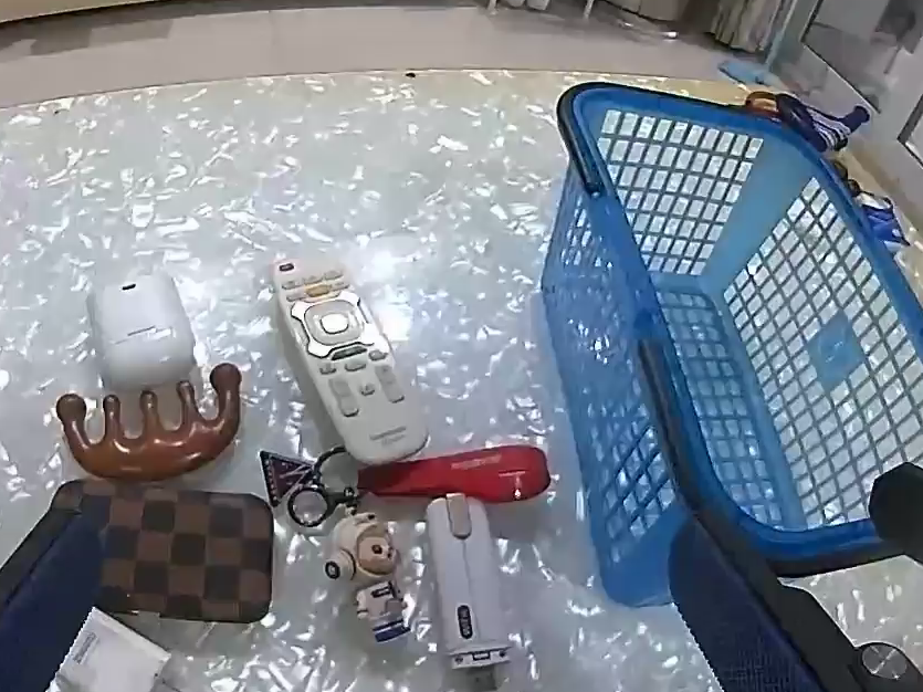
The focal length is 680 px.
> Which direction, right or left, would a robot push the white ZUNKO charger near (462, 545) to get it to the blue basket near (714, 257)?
right
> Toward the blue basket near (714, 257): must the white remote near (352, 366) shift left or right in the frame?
right
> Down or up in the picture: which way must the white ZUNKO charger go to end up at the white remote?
up
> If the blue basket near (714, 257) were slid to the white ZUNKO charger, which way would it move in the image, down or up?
down
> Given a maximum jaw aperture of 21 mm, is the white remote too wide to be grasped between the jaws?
yes
